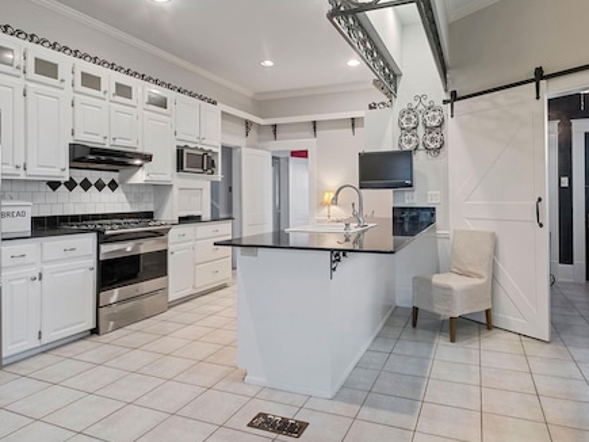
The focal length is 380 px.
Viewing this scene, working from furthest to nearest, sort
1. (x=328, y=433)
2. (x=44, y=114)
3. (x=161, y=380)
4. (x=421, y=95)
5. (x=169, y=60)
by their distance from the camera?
(x=169, y=60) → (x=421, y=95) → (x=44, y=114) → (x=161, y=380) → (x=328, y=433)

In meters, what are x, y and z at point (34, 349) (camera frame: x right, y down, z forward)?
(-1.99, 0.98, 3.19)

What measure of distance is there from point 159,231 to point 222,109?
86.1 inches

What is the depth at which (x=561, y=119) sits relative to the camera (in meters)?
5.02

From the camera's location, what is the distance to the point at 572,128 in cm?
501

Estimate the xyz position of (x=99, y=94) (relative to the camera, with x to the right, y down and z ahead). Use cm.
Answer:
(-183, -121, 370)

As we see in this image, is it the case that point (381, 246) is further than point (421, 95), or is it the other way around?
point (421, 95)

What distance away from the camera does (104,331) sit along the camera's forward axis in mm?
3635

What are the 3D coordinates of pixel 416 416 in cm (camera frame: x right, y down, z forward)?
(68, 107, 213)

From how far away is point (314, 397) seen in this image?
2.39 m

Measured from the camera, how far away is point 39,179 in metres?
3.35

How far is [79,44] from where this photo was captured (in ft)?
12.4

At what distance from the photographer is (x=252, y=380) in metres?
2.59

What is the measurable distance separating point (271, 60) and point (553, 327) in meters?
4.31

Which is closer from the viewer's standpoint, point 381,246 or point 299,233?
point 381,246

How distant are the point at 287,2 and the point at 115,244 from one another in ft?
8.90

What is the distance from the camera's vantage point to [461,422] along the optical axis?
2062mm

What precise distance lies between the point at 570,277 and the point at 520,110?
11.0 ft

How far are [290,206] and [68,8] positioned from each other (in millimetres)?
5413

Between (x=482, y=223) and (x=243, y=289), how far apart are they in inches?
92.2

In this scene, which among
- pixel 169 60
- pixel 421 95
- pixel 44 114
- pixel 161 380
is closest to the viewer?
pixel 161 380

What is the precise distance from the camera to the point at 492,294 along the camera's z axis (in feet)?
11.3

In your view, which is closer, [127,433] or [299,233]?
[127,433]
